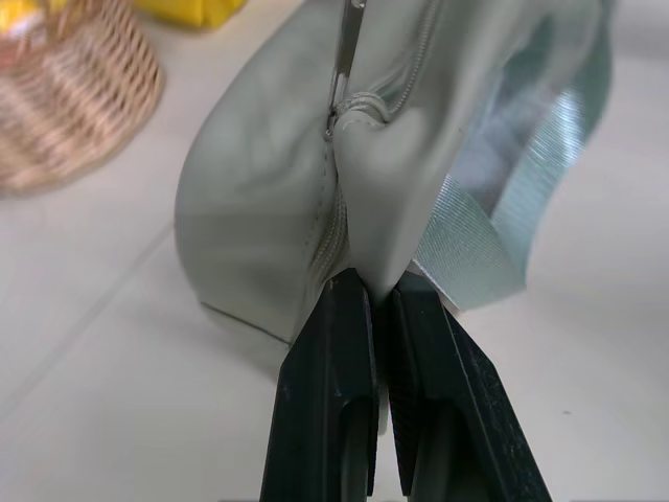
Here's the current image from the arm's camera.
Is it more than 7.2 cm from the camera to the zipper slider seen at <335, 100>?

yes

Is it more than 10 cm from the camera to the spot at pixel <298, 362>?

no

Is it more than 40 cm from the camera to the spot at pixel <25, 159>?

no

